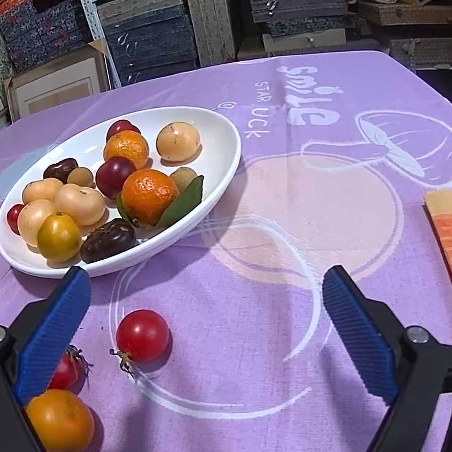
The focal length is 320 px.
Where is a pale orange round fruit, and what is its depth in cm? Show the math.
Position in the image: (149, 191)
Opposite edges: (130, 216), (163, 172)
Span in the image = sqrt((163 - 130)^2 + (216 - 172)^2) = 55 px
Physical span: about 4.0 cm
Depth = focal length * physical span / span in the image = 320 * 4.0 / 55 = 23.3 cm
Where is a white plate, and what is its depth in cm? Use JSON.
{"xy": [226, 134], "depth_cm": 30.2}
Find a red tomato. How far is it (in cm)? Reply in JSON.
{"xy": [143, 335], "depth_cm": 15.6}
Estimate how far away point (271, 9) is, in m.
1.11
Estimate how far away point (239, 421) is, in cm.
12.7
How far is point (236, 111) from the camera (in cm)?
41.8
